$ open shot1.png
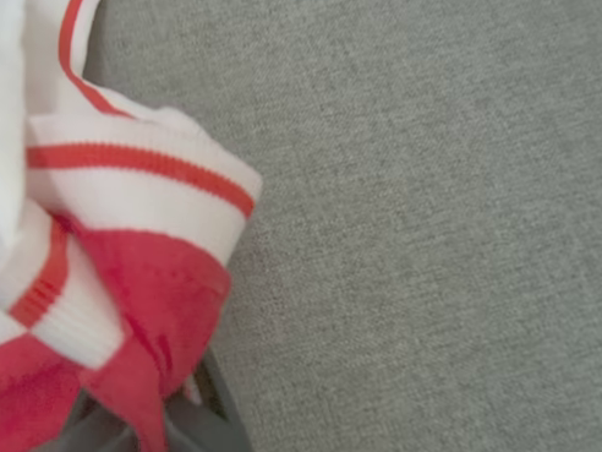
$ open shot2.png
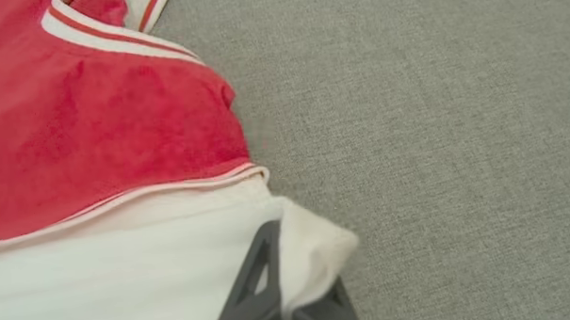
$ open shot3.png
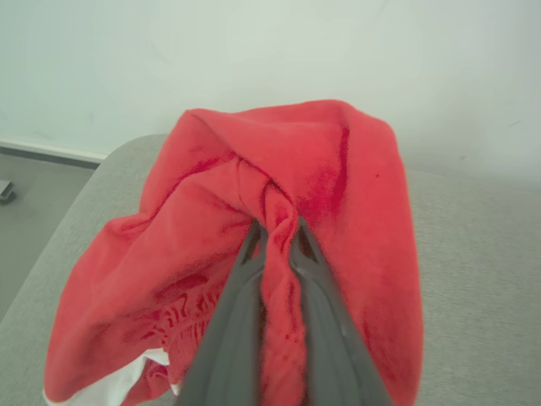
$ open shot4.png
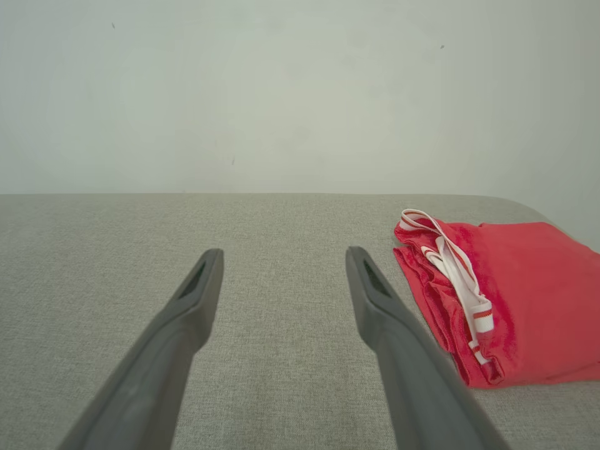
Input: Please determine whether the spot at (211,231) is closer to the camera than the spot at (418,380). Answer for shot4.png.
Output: no
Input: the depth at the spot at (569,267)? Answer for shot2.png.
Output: Looks like 177 millimeters.
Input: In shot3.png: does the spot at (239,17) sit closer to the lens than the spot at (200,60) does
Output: yes
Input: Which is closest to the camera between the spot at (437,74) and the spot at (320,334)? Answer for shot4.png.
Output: The spot at (320,334) is closer.
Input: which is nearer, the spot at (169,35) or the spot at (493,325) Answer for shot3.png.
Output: The nearer one is the spot at (493,325).
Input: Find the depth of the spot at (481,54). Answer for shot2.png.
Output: Roughly 244 millimeters.
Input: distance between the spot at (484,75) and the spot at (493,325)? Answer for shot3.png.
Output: Just about 344 millimeters.
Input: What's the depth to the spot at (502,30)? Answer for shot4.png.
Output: Somewhere near 532 millimeters.
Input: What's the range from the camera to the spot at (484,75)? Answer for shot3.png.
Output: That's 375 millimeters.
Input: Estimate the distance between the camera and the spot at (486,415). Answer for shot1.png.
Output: It's 141 millimeters away.
